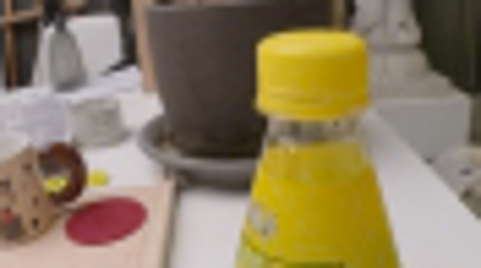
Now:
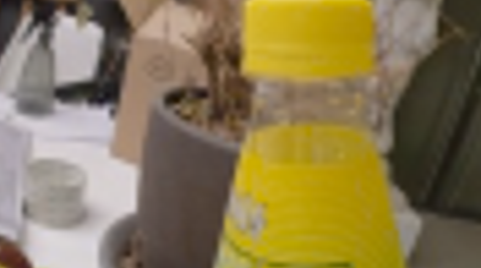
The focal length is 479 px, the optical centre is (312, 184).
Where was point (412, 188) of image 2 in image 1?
[457, 73]
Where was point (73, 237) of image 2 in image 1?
[118, 149]
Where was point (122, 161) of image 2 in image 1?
[155, 94]
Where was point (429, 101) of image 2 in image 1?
out of view
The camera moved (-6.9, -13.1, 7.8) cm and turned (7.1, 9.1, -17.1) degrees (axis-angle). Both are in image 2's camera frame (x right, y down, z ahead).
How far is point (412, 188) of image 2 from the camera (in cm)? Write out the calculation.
Match in image 1: (457, 73)
Lens distortion: too large to triangulate
Depth ~ 328.9 cm
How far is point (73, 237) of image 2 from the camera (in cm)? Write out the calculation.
Match in image 1: (118, 149)
Lens distortion: too large to triangulate
Depth ~ 52.7 cm
